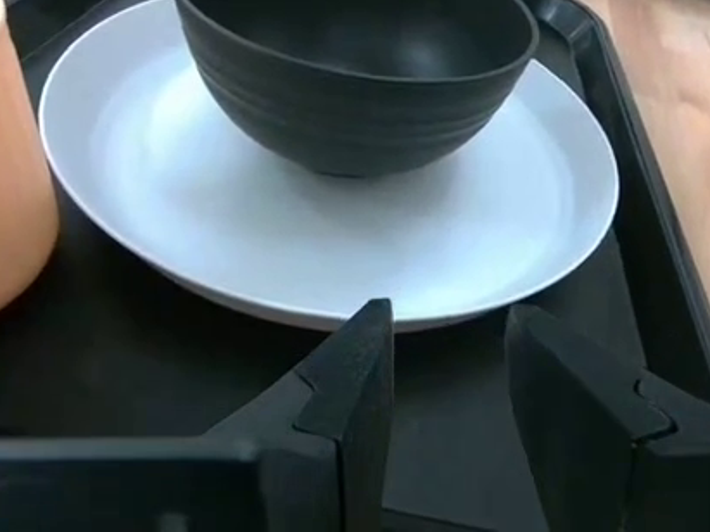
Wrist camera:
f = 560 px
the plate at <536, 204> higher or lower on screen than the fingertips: Higher.
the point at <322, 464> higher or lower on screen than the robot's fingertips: Lower.
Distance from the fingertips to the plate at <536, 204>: 15.4 centimeters.
